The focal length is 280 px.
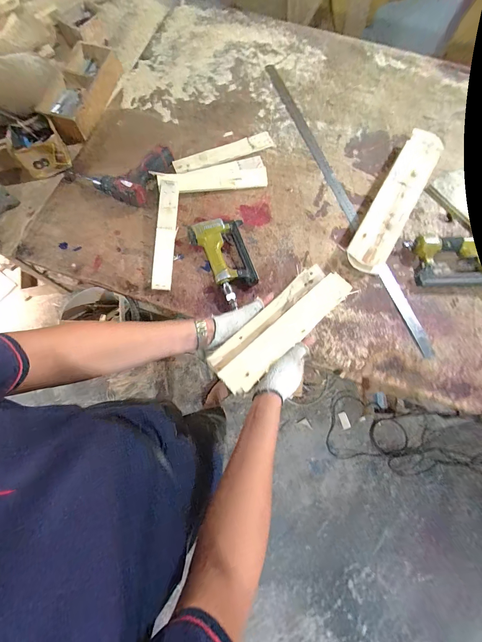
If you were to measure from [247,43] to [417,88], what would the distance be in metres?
0.53

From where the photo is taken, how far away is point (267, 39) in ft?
2.78

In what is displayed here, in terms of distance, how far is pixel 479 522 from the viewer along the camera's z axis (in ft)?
3.72

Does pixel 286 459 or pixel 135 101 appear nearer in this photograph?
pixel 135 101

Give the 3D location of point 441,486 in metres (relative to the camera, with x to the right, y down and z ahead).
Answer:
(0.861, 0.709, 1.192)

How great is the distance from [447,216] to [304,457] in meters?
1.06

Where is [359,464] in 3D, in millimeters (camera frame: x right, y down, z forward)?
(525, 637, 1234)

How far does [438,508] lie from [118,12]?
2215 millimetres

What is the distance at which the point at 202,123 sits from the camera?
804 mm

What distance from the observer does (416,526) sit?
1.15 metres

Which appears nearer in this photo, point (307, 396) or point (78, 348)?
point (78, 348)

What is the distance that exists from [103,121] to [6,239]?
428mm

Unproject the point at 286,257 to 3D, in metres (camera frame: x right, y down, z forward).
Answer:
(0.115, -0.161, 0.703)

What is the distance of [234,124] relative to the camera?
0.79 meters

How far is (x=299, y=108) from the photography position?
0.80 m

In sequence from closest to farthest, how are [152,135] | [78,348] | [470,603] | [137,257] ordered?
1. [78,348]
2. [137,257]
3. [152,135]
4. [470,603]

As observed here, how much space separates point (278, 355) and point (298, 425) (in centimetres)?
91.2

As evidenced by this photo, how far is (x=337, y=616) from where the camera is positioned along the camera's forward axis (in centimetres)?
106.8

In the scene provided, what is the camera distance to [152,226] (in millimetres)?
714

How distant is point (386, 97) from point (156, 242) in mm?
785

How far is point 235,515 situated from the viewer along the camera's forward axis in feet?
1.15

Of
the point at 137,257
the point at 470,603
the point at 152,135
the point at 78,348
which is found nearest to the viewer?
the point at 78,348

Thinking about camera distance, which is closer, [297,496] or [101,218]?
[101,218]
